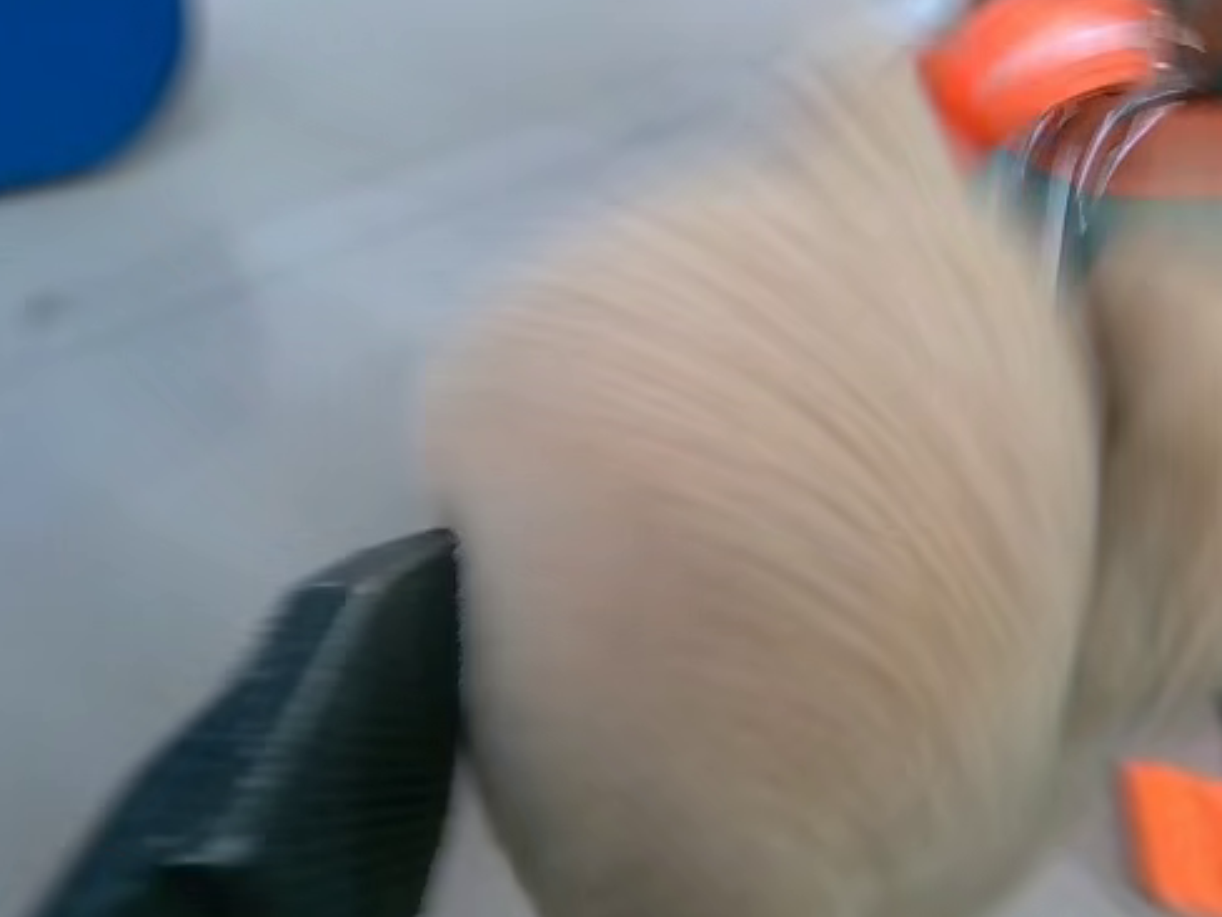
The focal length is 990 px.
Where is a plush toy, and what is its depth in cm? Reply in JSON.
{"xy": [770, 635], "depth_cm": 6.3}
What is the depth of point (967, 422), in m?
0.066
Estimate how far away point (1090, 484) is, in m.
0.068
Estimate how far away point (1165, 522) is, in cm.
6.9
